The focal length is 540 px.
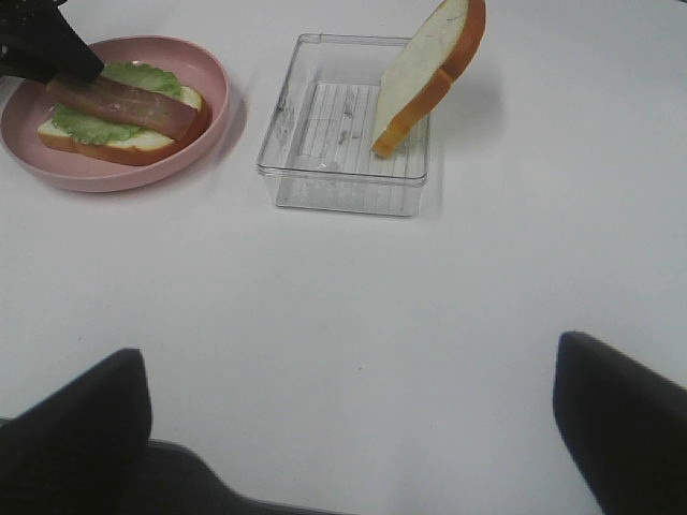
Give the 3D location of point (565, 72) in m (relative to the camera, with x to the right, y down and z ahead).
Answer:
(0.224, -0.167, 0.547)

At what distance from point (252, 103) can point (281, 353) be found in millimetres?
275

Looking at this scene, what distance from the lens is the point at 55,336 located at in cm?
38.2

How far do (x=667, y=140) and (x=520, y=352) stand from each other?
0.26 metres

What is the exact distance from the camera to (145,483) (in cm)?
31.9

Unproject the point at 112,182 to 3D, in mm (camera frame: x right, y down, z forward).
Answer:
(-189, -45, 441)

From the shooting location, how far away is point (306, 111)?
525 millimetres

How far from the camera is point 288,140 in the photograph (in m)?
0.49

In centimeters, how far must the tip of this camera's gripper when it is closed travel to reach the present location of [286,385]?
24.4

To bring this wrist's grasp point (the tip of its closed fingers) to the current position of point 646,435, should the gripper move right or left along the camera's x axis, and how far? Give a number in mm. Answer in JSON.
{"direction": "right", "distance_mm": 50}

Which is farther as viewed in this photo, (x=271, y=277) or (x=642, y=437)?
(x=271, y=277)

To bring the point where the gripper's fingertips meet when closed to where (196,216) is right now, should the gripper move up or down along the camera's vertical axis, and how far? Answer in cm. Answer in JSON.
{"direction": "up", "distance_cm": 4.9}

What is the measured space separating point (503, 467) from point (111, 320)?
281mm

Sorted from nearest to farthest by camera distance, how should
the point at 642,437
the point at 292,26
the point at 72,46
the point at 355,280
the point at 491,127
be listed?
the point at 642,437 → the point at 355,280 → the point at 72,46 → the point at 491,127 → the point at 292,26

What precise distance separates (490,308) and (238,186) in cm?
23.2

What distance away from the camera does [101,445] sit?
0.323 feet

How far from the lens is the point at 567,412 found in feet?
0.38

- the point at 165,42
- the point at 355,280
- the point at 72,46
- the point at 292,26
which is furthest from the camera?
the point at 292,26

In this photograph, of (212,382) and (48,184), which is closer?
(212,382)

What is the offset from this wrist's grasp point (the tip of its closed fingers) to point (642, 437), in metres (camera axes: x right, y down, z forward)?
(0.049, 0.002, -0.030)

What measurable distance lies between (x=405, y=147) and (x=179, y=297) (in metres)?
0.23

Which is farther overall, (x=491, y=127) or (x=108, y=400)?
(x=491, y=127)

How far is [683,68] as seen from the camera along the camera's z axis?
1.786 feet

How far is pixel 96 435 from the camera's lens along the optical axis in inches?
3.79

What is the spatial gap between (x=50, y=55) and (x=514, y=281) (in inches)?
15.70

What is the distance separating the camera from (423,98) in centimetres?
42.2

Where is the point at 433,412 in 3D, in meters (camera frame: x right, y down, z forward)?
(0.056, 0.110, 0.338)
